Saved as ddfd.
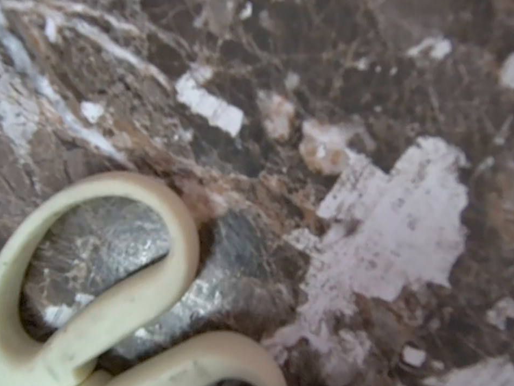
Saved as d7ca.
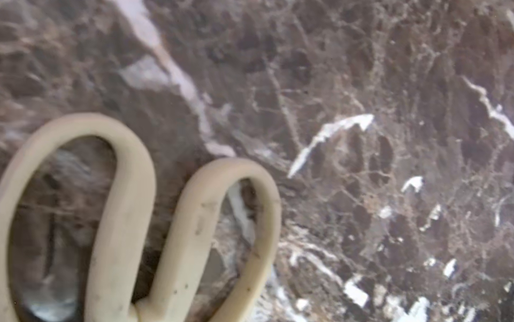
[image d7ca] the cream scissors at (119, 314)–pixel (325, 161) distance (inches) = 3.4
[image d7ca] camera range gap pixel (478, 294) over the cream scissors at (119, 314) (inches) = 5.5
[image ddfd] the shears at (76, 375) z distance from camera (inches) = 3.9
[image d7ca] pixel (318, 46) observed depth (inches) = 4.9
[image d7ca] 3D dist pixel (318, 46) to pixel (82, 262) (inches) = 3.8
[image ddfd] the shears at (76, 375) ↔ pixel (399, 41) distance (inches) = 4.4
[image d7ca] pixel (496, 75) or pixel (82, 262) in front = pixel (82, 262)
